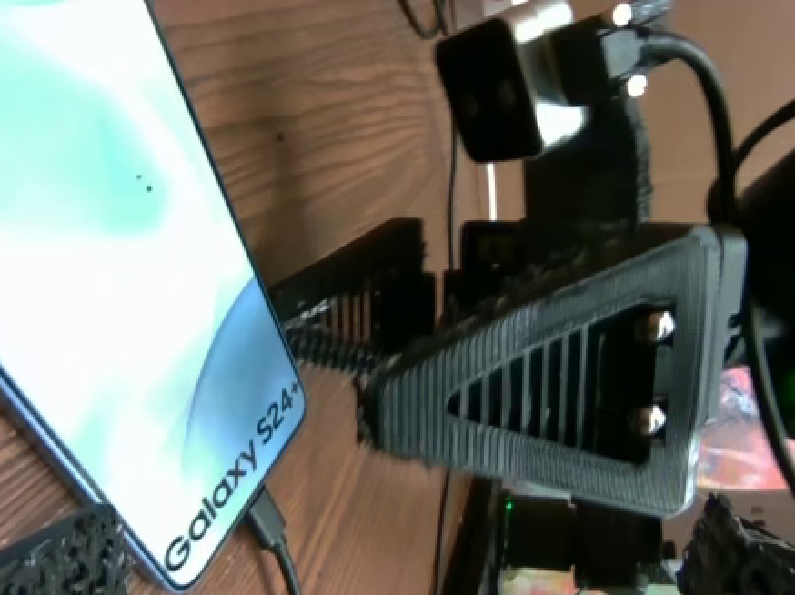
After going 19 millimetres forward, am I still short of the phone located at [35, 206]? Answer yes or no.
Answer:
yes
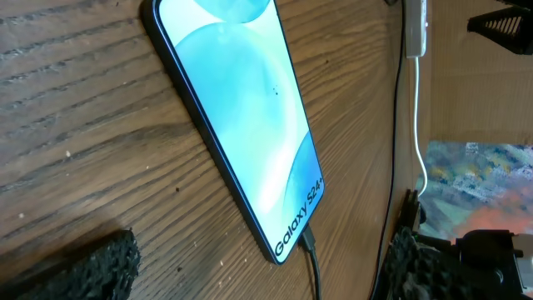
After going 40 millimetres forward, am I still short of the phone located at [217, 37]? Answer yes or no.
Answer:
yes
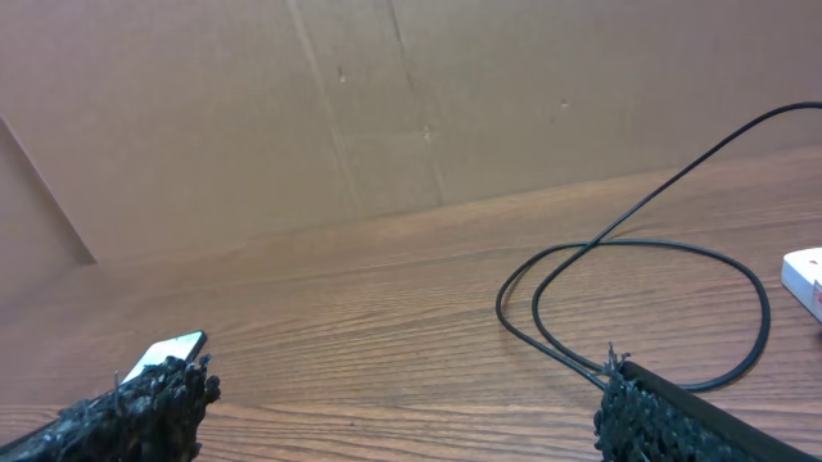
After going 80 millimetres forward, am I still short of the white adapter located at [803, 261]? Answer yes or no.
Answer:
yes
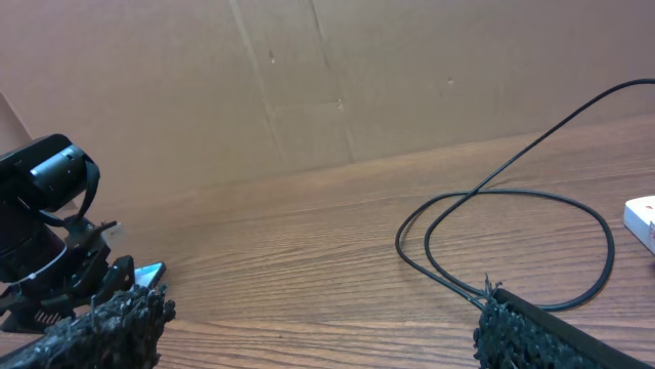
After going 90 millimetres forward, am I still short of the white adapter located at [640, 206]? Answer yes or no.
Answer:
yes
